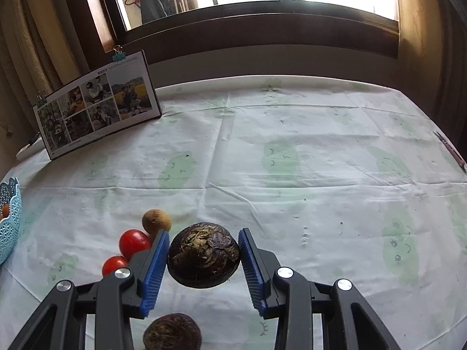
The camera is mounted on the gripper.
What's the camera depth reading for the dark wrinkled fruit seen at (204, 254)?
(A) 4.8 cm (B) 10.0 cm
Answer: (B) 10.0 cm
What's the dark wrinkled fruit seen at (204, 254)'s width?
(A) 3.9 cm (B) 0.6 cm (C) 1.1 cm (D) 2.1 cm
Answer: (A) 3.9 cm
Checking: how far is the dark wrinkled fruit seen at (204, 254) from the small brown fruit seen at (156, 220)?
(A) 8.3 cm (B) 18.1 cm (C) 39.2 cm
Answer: (A) 8.3 cm
